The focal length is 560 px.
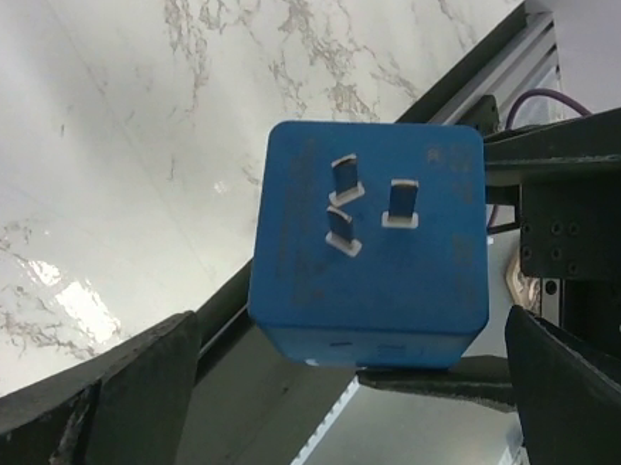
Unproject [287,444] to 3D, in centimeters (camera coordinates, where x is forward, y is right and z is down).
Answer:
(39.8, -1.7, 15.3)

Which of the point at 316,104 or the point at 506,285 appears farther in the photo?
the point at 506,285

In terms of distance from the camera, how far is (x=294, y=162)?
15.2 centimetres

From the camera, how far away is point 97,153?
28.2cm

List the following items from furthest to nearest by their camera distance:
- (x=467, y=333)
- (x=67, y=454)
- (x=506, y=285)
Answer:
(x=506, y=285)
(x=467, y=333)
(x=67, y=454)

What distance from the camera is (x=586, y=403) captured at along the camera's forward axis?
9.0 centimetres

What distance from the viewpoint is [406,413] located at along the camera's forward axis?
0.523 m

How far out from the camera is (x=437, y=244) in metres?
0.140

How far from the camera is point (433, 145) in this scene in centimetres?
15.2

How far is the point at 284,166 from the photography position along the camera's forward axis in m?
0.152

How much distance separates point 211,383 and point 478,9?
438mm

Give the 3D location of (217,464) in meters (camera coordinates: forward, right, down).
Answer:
(0.352, -0.059, 0.147)

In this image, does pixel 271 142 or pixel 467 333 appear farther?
pixel 271 142

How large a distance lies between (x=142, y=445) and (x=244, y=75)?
270 millimetres

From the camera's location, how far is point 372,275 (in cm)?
13.8

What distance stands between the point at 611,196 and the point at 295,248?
12.2 centimetres

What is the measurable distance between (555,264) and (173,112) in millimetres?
212

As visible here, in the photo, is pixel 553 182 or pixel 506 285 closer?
pixel 553 182

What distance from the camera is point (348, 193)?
0.147 meters

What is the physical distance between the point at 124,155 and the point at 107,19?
0.065 meters

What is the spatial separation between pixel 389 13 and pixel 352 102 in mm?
86

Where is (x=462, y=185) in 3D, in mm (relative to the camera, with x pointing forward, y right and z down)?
(146, 41, -13)

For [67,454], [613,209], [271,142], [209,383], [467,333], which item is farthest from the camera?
[209,383]
